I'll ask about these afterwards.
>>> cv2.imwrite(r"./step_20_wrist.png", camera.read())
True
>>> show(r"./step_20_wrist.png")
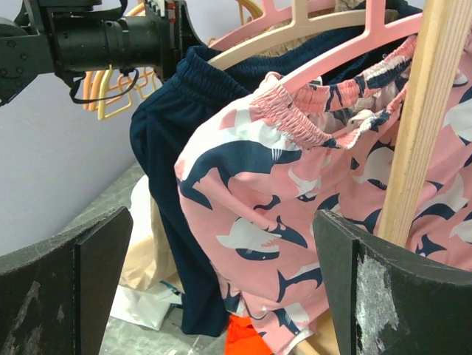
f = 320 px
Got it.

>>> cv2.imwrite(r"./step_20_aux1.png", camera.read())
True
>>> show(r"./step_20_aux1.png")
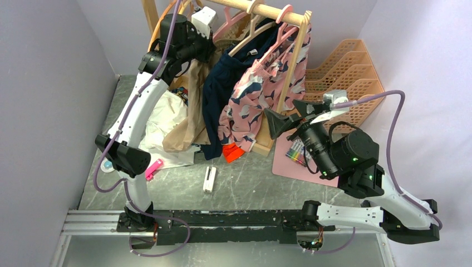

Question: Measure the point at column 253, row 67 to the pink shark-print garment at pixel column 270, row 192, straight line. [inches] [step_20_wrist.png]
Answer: 5.5

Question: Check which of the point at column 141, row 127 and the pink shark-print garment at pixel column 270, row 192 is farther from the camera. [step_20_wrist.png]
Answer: point at column 141, row 127

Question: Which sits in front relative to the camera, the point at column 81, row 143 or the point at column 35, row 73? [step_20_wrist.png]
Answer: point at column 35, row 73

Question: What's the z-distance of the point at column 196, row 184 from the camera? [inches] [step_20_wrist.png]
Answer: 11.4

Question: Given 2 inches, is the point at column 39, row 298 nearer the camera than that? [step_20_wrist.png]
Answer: Nope.

